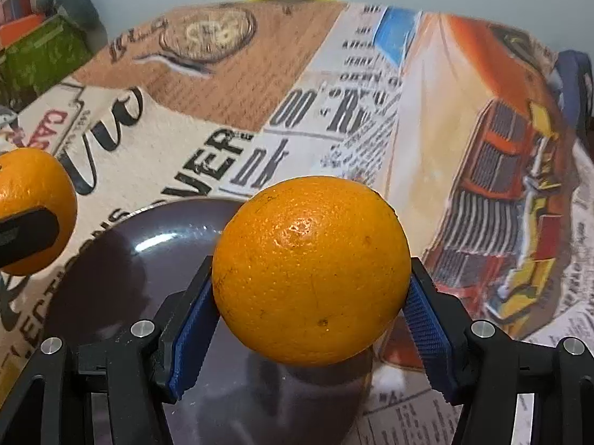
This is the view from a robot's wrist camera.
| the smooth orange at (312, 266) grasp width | 6.0 centimeters |
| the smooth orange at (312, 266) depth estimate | 8.6 centimeters |
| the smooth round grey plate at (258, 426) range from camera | 12.9 centimeters |
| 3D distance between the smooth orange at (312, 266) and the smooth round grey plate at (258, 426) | 11.0 centimeters |
